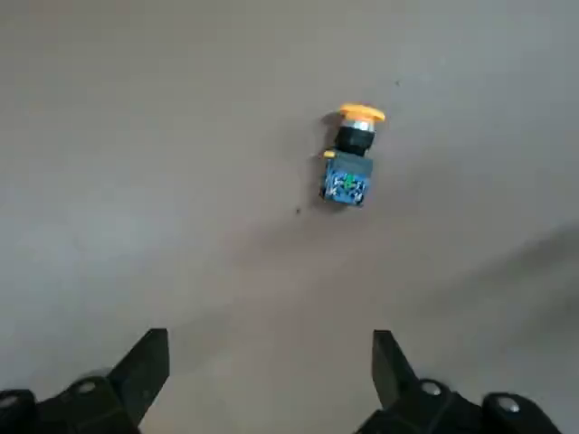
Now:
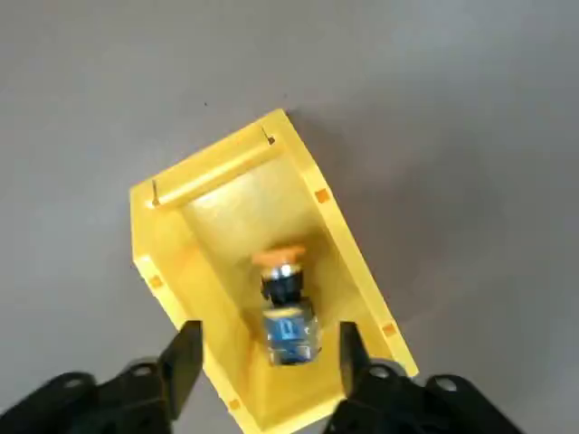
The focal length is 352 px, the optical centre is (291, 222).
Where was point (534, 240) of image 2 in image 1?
out of view
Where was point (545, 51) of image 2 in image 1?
[283, 379]
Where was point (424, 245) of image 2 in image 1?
out of view
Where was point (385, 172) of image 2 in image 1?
out of view
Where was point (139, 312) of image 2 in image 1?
out of view
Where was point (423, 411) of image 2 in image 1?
on the gripper
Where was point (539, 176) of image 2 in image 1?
out of view
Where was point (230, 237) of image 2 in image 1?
out of view
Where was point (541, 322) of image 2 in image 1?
out of view
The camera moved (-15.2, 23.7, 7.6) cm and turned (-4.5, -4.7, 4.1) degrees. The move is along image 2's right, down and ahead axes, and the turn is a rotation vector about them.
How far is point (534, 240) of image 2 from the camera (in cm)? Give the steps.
Same point in image 1: out of view, so can't triangulate
Depth by eye ≈ 27.4 cm
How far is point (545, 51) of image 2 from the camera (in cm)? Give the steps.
Same point in image 1: (283, 379)
Lens distortion: small
With the camera's turn undone = (283, 379) rotated by (4.5, 4.7, -4.1) degrees = (322, 346)
Disparity in y = 346 - 51 = 295 px
Pixels from centre = 346 - 222 = 124 px
Depth = (focal length × move down - pixels from centre × move ahead) / disparity = (352 × 23.7 - 124 × 7.6) / 295 = (8342.4 - 942.4) / 295 = 7400 / 295 = 25.1 cm
